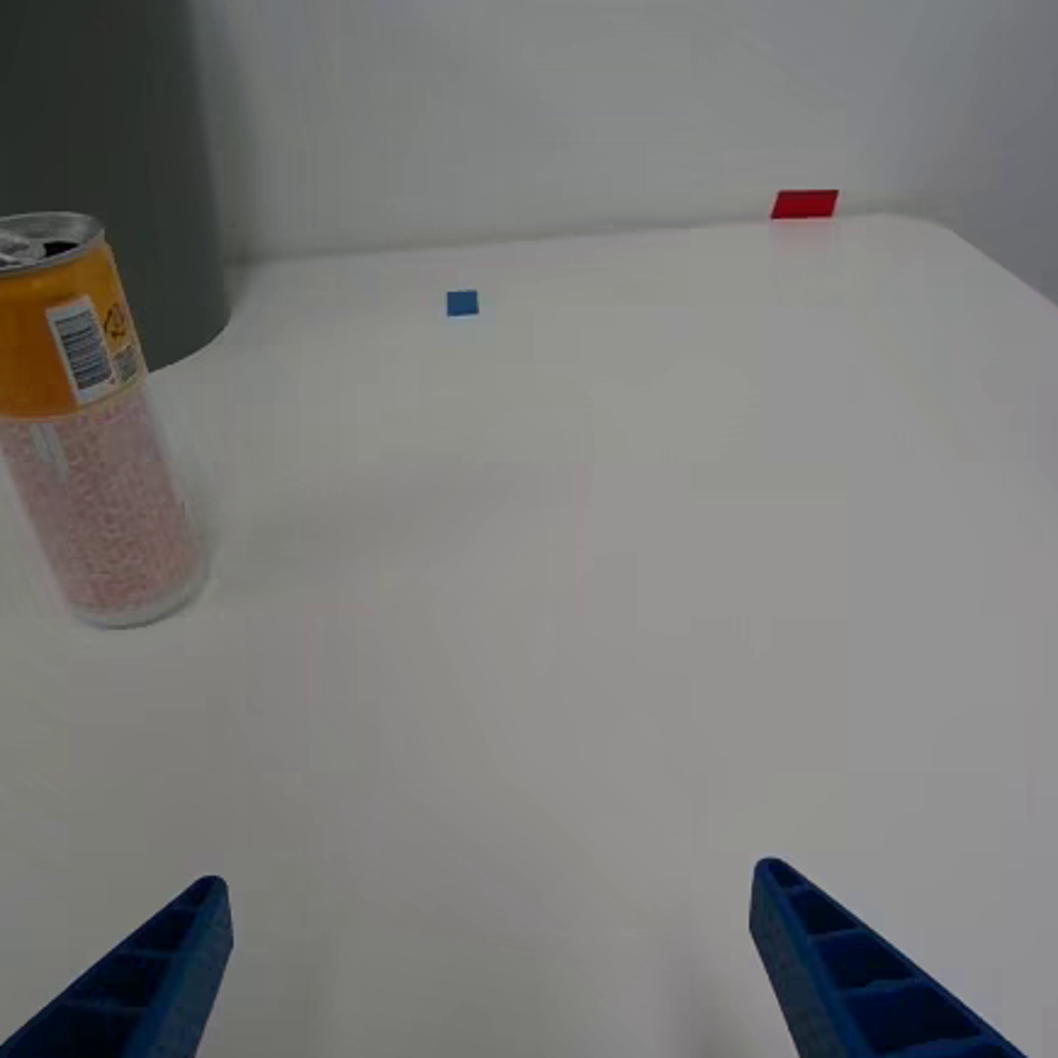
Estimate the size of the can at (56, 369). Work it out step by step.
Real size ≈ 13.8 cm
Edge pixels: (1, 219), (148, 621)
Size in the image = √((148 - 1)² + (621 - 219)²) = 428 px
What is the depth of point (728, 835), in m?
0.265
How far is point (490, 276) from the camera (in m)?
0.609
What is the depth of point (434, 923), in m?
0.248
